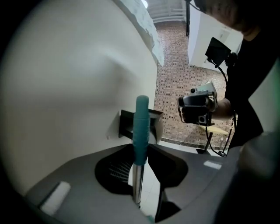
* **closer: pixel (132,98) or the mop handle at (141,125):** mop handle at (141,125)
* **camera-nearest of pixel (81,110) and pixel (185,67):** pixel (81,110)
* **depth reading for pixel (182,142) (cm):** 173.5
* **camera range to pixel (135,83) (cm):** 23.2
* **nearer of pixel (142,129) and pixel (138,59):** pixel (142,129)
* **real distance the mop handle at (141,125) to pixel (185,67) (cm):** 243.7
